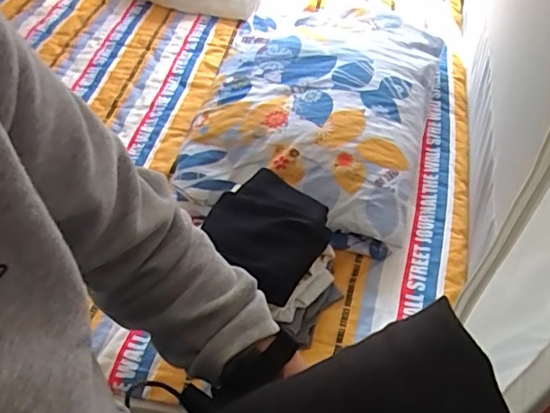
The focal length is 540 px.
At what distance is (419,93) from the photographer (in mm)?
1304

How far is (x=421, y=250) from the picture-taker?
1158 millimetres

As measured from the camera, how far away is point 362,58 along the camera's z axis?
131.0cm

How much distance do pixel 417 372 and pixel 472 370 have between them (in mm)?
33

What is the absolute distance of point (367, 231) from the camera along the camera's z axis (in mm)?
1110

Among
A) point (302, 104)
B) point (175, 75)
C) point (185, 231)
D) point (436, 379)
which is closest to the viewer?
point (436, 379)

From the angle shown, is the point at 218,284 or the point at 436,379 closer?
the point at 436,379

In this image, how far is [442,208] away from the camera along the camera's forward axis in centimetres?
121.3

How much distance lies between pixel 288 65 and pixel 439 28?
0.719m

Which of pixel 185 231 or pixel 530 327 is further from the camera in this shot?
pixel 530 327

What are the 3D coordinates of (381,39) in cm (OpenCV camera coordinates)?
(27.9, -43.9, 139.7)

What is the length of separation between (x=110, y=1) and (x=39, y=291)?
1797 millimetres

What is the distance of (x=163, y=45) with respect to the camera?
1.695 meters

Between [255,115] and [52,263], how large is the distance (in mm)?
988

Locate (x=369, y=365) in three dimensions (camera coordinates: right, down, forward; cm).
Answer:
(6.2, 10.3, 35.3)

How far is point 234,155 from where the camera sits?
3.944ft

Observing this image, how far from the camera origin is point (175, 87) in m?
1.572

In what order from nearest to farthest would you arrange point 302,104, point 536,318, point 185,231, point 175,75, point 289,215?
point 185,231
point 536,318
point 289,215
point 302,104
point 175,75

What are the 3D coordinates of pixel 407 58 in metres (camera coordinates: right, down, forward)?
(0.342, -0.384, 1.373)

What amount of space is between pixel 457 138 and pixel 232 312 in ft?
3.608

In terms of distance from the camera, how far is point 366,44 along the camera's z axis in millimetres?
1362

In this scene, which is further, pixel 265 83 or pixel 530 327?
pixel 265 83

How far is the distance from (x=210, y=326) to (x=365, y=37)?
44.46 inches
